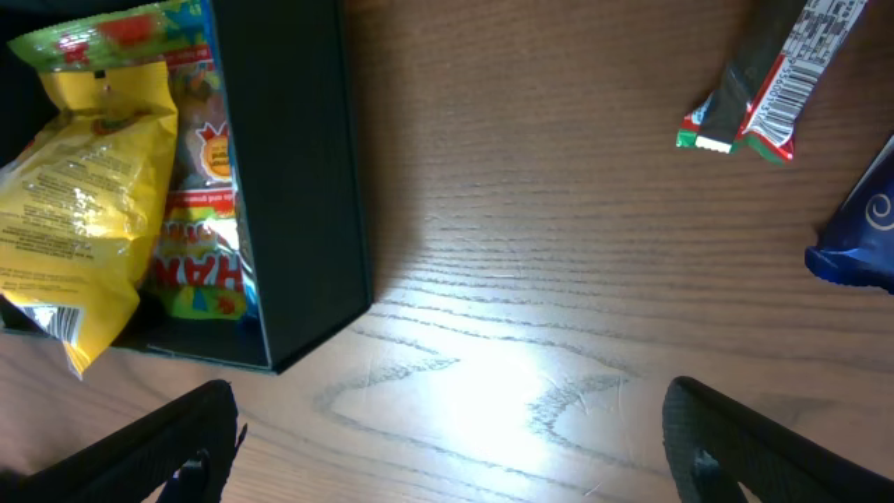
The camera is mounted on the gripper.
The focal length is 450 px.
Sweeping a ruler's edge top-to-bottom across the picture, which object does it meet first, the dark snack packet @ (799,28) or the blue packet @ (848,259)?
The dark snack packet
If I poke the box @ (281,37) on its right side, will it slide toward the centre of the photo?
No
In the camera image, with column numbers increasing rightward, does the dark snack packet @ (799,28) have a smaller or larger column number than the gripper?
Larger
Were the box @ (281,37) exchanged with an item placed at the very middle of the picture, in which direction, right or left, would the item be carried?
Left
